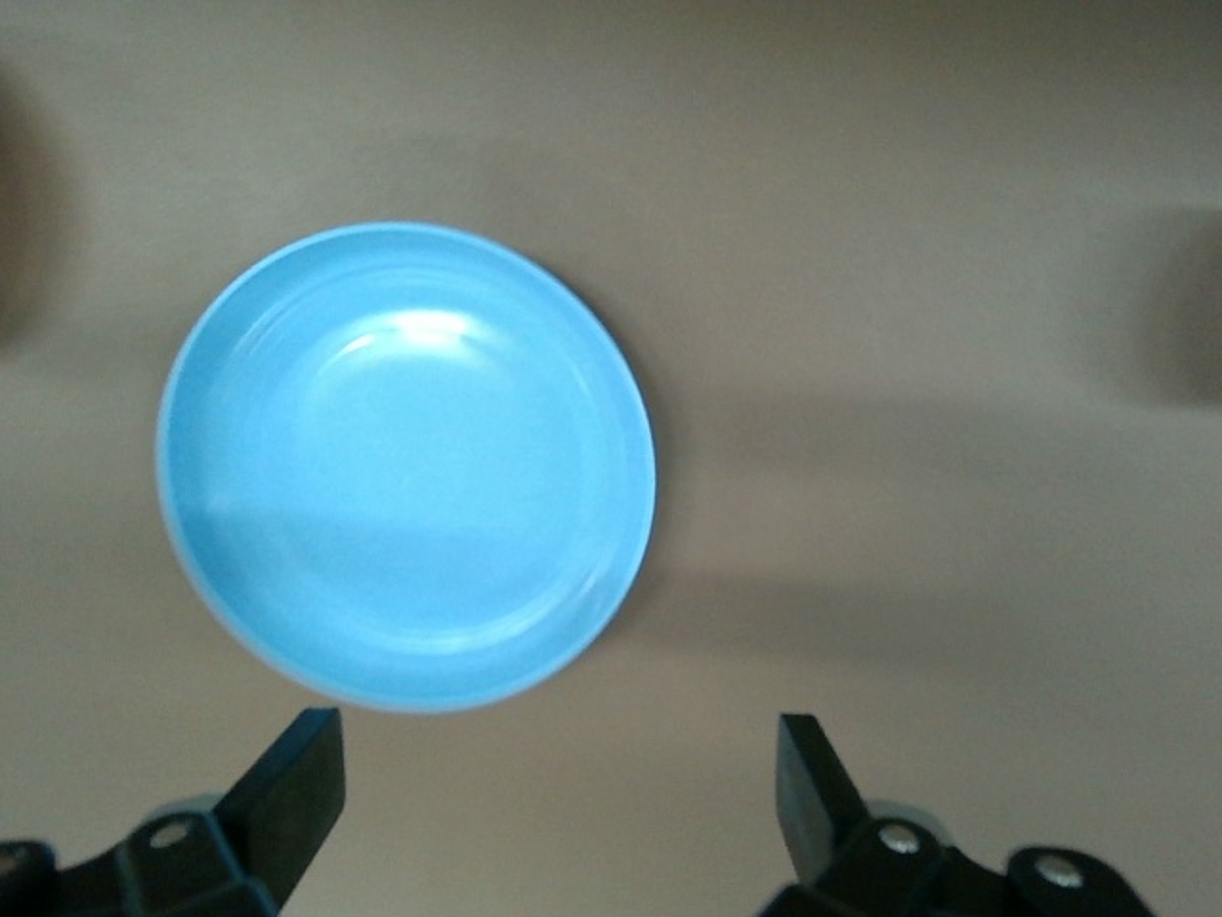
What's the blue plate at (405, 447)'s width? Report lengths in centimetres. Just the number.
19.9

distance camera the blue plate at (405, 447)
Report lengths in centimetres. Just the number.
30.9

